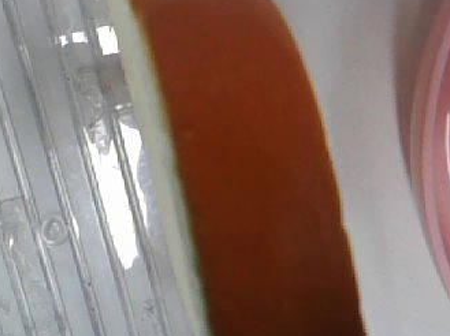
Along the camera's viewing axis, the bread slice located at column 227, row 115 is 8cm out.
In the gripper's frame, the bread slice located at column 227, row 115 sits relative to its pointing line, up or down, at 4cm up.
